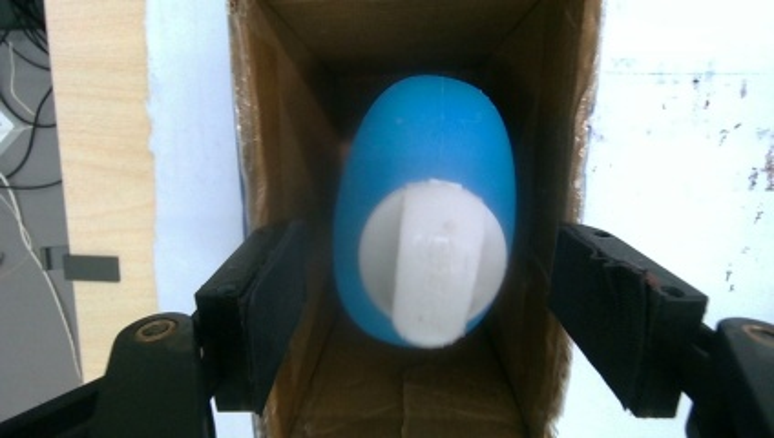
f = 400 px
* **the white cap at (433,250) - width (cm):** 3
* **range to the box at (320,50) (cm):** 18
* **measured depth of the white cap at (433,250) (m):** 0.08
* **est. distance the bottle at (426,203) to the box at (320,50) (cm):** 13
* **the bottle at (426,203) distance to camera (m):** 0.08
